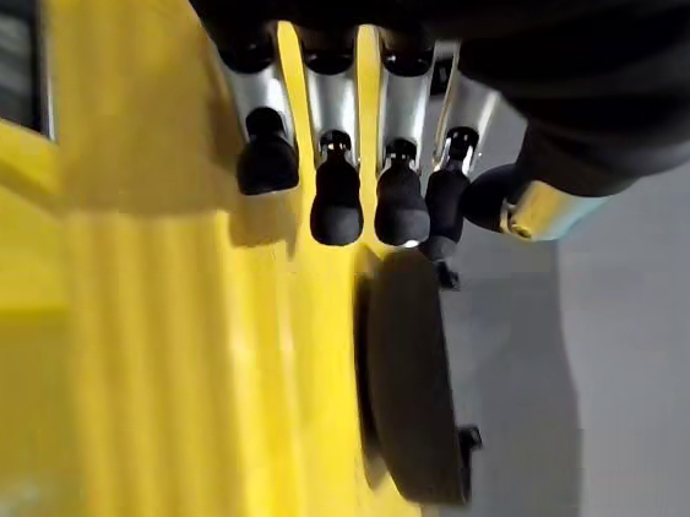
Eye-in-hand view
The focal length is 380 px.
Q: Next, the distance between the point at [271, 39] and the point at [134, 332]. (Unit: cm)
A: 9.9 centimetres
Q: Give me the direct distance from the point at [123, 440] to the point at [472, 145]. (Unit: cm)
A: 14.8 centimetres
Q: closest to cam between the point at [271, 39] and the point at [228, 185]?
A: the point at [271, 39]
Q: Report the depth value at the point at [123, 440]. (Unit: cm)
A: 12.8 centimetres
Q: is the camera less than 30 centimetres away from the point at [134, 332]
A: yes
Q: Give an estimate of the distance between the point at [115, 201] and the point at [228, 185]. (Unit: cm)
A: 3.7 centimetres
